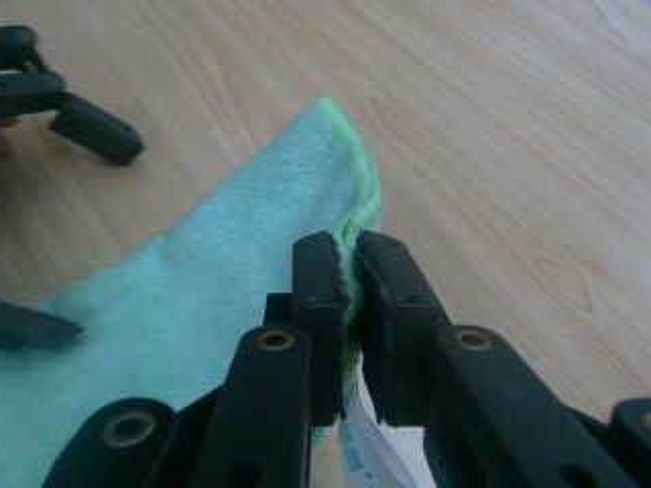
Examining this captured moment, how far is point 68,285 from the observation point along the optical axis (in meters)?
0.195

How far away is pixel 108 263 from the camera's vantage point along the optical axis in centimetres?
20.1

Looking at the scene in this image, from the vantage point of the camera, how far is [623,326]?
19.7cm

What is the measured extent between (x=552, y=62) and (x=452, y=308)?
18.2 cm

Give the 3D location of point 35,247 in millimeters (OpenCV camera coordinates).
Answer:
(-138, 2, 203)

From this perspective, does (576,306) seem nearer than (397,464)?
No

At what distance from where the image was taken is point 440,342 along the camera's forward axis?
0.230ft

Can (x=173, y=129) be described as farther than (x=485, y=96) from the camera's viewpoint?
No

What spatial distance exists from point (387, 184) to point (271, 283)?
0.263ft

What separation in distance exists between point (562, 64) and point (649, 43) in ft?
0.212

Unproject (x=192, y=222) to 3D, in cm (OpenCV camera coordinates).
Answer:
(-6.4, -1.0, 20.9)

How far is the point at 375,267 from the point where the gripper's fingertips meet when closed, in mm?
24

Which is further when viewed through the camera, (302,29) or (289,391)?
(302,29)

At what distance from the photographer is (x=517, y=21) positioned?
0.966 feet

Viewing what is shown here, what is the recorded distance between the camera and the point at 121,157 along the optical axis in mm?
221

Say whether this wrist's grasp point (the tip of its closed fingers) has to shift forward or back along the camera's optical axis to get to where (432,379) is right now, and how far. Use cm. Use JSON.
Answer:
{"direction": "back", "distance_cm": 3.8}

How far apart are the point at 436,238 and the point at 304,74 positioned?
12.9 cm

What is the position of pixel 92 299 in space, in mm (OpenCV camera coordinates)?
(-102, 25, 190)

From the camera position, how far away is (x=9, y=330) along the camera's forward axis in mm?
155

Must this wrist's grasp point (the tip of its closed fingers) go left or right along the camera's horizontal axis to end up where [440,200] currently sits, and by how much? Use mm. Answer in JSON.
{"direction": "right", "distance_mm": 53}

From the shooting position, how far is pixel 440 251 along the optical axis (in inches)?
8.31

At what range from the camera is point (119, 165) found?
0.227m

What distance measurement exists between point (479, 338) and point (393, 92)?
0.214m

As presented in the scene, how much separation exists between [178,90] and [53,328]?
0.152 metres

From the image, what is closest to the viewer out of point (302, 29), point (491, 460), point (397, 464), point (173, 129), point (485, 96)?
point (491, 460)

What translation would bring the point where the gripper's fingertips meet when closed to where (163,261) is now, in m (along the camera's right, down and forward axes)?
(-0.079, 0.002, 0.088)

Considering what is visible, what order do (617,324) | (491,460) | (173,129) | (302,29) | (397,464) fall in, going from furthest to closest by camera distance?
(302,29)
(173,129)
(617,324)
(397,464)
(491,460)
